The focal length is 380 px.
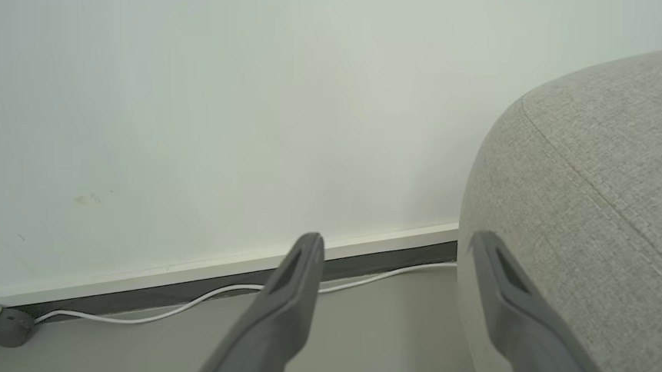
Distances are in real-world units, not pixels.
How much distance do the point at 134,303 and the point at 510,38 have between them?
1.939 ft

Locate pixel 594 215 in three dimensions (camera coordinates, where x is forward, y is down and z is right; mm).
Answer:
(139, 12, 106)

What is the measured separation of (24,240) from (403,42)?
0.527 meters

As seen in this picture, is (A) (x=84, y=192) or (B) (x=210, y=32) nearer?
(B) (x=210, y=32)

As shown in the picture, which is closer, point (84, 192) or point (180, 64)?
point (180, 64)

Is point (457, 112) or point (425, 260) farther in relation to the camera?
point (425, 260)

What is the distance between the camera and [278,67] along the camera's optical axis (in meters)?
0.397

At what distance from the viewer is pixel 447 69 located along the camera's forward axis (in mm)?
390

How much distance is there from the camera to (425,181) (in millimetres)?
463

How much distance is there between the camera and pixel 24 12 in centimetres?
37.6

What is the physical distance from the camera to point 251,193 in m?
0.480

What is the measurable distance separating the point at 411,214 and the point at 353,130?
0.140m

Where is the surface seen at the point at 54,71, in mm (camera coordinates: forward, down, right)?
(405, -111, -265)

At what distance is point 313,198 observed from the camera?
0.482 metres

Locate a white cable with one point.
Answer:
(179, 310)

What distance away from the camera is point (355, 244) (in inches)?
19.58

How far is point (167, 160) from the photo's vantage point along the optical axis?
0.458m

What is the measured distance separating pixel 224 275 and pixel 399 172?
0.931 ft
